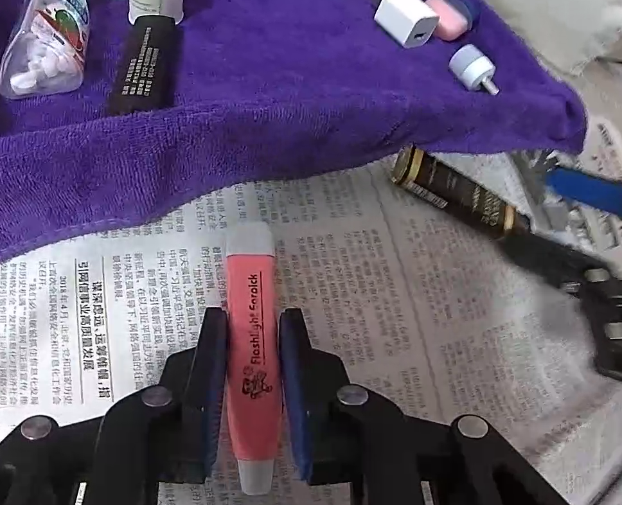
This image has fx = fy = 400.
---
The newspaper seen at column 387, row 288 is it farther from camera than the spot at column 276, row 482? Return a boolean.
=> True
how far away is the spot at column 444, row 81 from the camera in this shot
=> ~208 mm.
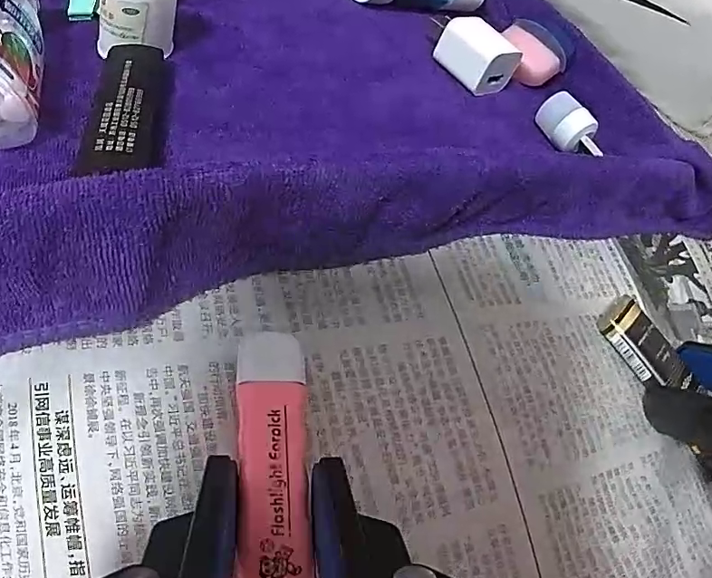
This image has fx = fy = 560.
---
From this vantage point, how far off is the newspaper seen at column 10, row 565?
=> ~91 mm.
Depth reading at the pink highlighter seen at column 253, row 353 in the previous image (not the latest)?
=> ~108 mm.
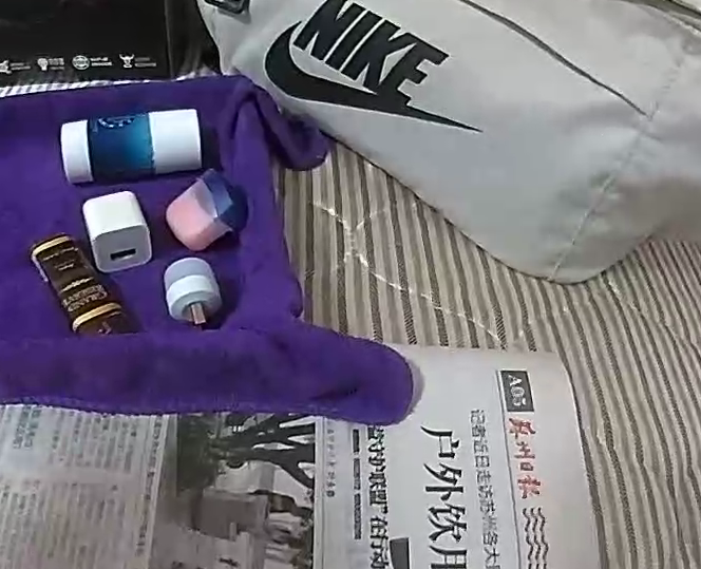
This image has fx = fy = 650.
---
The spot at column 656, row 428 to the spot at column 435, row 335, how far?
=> ~119 mm.
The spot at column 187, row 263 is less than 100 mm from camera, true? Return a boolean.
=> False
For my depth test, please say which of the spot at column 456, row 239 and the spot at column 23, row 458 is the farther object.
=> The spot at column 456, row 239.
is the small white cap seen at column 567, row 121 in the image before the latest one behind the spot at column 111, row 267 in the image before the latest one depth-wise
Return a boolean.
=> True
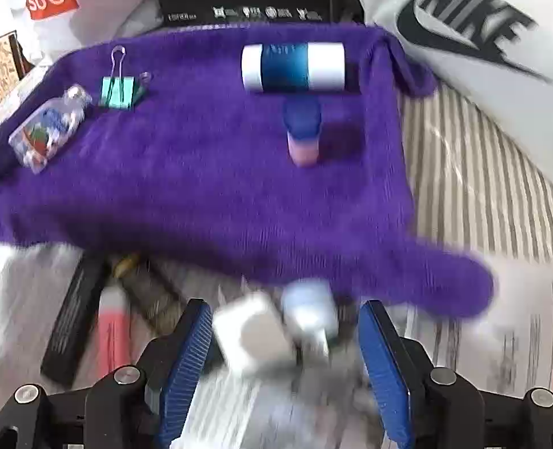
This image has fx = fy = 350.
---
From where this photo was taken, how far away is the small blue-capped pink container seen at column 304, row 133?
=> ~184 mm.
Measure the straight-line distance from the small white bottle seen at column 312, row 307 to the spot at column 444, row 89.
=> ~217 mm.
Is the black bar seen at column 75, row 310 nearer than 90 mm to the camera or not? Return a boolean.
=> False
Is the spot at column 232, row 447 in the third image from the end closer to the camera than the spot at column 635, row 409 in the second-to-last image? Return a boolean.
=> True
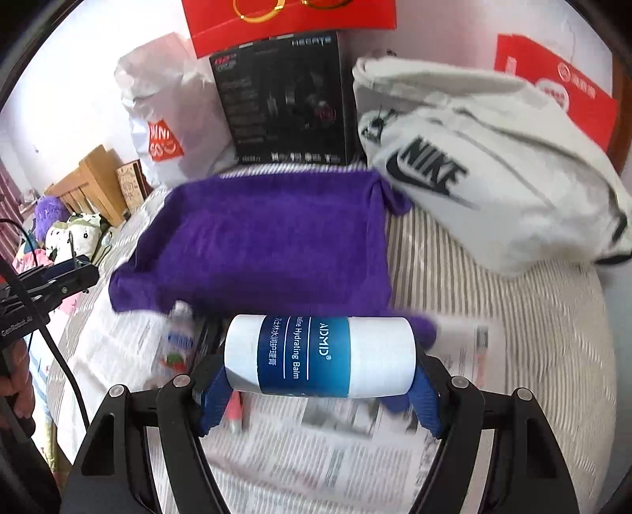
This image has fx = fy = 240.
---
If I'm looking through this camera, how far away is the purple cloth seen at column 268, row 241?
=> ~285 mm.
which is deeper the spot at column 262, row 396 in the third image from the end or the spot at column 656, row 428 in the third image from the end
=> The spot at column 656, row 428 in the third image from the end.
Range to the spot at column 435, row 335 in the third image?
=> ~301 mm.
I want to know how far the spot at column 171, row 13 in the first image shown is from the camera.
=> ~159 mm.
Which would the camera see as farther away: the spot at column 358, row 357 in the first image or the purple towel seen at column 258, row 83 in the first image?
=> The purple towel seen at column 258, row 83 in the first image.
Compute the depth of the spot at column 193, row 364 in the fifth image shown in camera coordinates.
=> ~198 mm.
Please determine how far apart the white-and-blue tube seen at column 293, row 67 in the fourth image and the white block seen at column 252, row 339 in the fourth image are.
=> ~183 mm.
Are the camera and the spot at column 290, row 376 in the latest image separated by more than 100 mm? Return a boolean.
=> False
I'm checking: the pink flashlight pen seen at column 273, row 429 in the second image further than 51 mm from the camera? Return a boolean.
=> True
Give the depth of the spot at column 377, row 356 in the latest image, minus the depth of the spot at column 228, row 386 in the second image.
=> -50 mm.
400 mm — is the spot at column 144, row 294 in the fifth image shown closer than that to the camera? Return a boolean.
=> True
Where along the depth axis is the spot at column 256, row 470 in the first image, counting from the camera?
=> ~102 mm.
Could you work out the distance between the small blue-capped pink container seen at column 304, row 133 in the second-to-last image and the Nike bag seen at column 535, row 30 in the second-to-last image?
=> ~159 mm.
